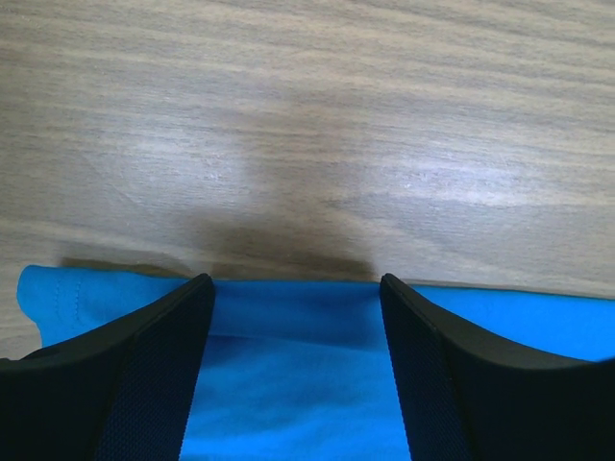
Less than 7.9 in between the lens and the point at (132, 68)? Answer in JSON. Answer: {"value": true}
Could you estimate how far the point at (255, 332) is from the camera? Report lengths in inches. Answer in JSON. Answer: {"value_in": 6.0}
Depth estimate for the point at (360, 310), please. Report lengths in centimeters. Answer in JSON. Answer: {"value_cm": 15.7}
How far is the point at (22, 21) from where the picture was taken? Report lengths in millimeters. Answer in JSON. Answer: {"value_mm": 131}
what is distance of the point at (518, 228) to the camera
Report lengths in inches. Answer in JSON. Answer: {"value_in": 6.4}
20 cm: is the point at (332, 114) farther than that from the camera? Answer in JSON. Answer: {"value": false}
